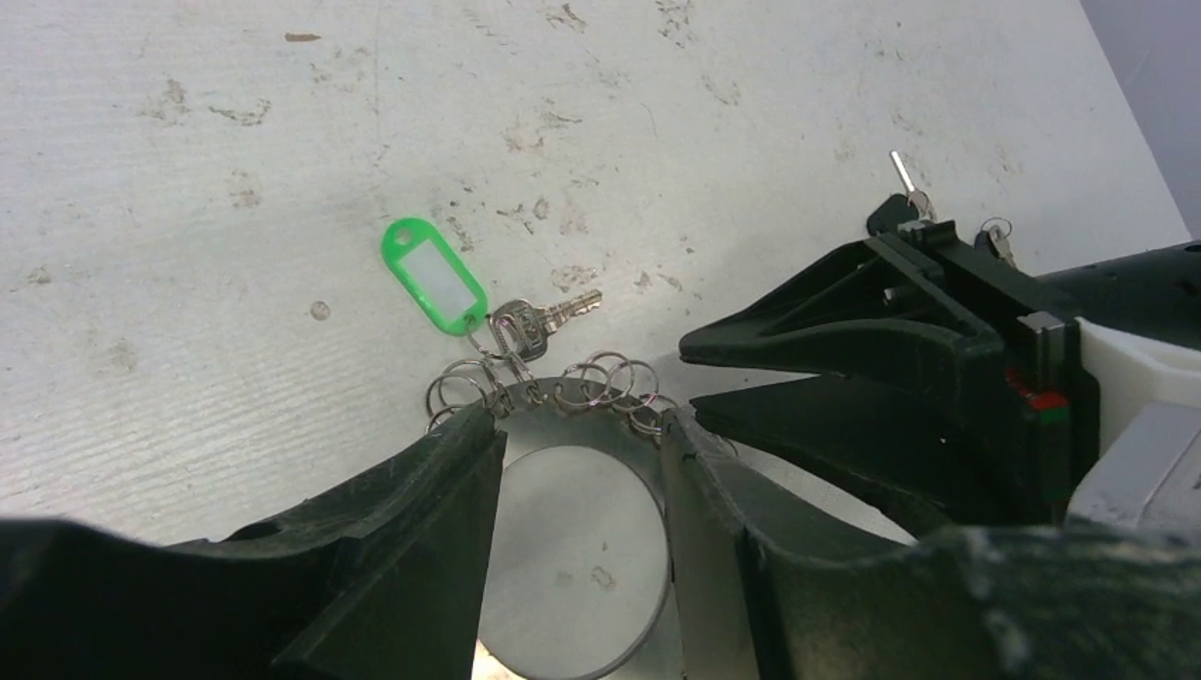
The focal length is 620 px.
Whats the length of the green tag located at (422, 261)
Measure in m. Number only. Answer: 0.048
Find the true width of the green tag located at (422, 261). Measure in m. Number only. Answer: 0.022
